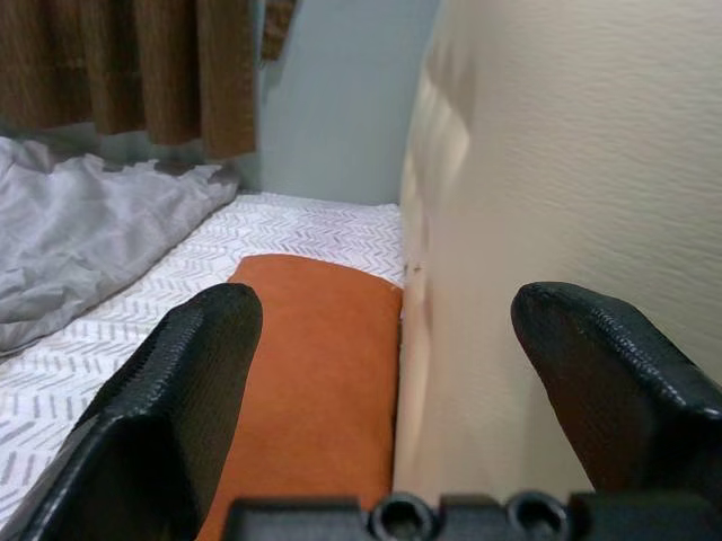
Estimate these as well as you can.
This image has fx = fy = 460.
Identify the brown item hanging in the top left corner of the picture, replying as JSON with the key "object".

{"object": "curtain"}

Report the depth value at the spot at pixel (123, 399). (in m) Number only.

0.060

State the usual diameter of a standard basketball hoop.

18 inches (about 46 cm)

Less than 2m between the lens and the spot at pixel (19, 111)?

Yep.

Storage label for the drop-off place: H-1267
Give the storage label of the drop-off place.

The drop-off place is labelled H-1267.

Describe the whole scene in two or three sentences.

The view looks along what appears to be a bed covered with a white sheet that has a grey dashed pattern, with a crumpled pale grey cloth on the left. A flat rust-orange object lies in the middle, next to a tall cream surface that fills the right side. A pale blue-grey wall stands at the back, and two black gripper fingers reach in from the bottom.

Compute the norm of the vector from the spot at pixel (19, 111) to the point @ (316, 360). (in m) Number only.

0.927

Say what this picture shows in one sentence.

A gripper's two dark fingers are in front of a bed with a patterned white sheet, a rust-orange cushion-like object and a large cream-coloured surface on the right.

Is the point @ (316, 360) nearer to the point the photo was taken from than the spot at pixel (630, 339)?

Nope.

